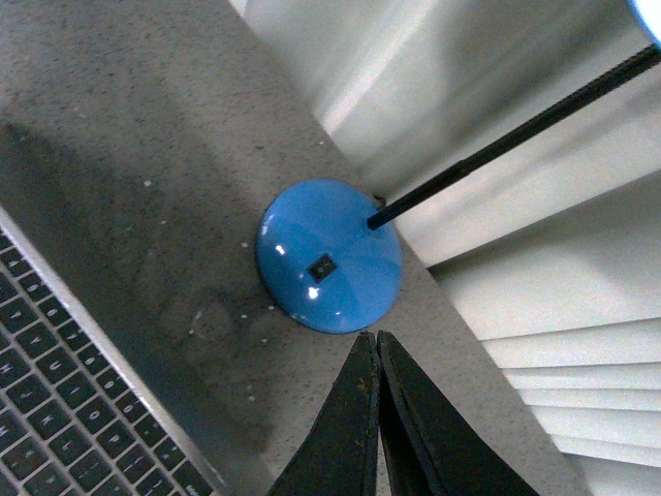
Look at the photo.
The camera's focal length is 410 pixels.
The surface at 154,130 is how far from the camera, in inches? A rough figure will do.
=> 13in.
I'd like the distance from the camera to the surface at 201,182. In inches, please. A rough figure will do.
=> 13in.
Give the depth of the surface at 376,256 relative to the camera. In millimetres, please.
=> 367mm.
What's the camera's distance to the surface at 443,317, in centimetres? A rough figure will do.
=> 41cm.
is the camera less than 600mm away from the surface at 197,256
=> Yes.
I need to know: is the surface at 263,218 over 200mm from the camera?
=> Yes.
